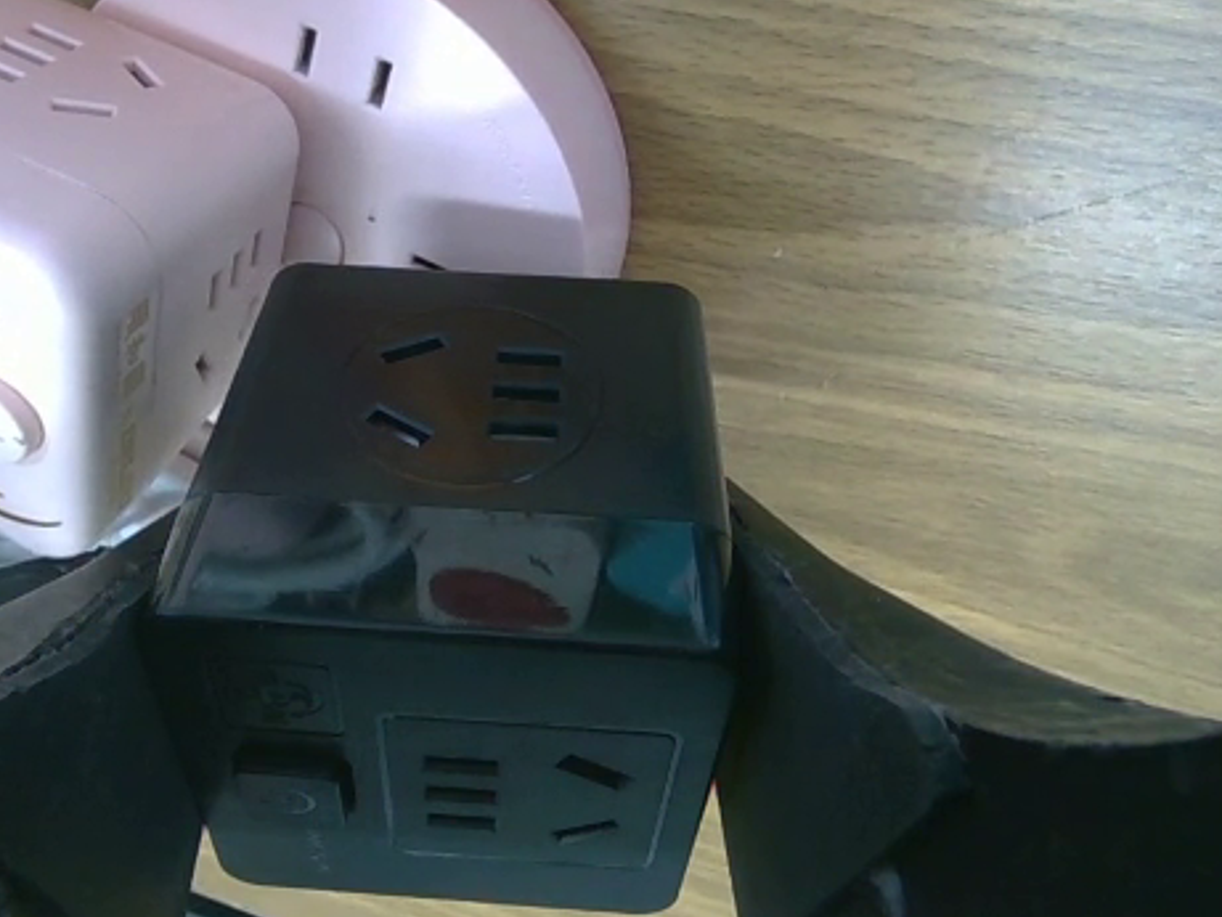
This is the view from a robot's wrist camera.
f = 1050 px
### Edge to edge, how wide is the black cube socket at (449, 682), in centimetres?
5.5 centimetres.

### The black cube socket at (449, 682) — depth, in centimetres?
10.4 centimetres.

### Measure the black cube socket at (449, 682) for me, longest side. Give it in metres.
0.079 metres.

